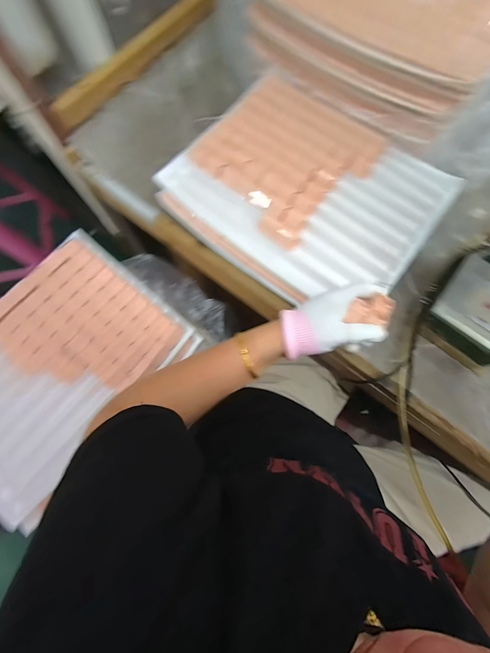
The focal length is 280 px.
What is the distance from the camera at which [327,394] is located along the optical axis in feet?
1.728

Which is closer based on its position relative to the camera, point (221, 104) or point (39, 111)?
point (39, 111)

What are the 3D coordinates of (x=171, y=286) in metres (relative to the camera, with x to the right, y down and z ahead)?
(-0.173, -0.094, 0.659)

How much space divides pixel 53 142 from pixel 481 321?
30.71 inches

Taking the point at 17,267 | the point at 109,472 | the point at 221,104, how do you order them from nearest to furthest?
the point at 109,472 → the point at 221,104 → the point at 17,267

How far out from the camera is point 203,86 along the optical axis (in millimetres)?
566

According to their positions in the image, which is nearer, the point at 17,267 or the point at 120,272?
the point at 120,272

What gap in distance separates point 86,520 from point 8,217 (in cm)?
116.1

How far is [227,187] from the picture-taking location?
45.1 centimetres

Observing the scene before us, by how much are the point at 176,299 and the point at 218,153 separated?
31.5 centimetres

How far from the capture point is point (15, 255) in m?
1.011

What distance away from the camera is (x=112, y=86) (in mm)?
523

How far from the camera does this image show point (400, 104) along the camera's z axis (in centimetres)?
43.7

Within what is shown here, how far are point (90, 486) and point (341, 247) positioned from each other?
43.0 centimetres

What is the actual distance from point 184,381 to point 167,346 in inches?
5.93

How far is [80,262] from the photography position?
1.710 ft

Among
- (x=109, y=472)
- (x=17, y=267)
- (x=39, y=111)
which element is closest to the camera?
(x=109, y=472)

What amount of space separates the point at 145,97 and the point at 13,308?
18.96 inches

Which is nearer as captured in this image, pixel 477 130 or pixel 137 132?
pixel 477 130

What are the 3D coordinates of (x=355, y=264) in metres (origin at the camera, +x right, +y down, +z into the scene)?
(0.170, -0.095, 0.429)

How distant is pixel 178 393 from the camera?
0.328 metres

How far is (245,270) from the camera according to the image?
0.454m

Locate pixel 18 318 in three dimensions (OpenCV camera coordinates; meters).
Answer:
(-0.397, -0.013, 0.491)
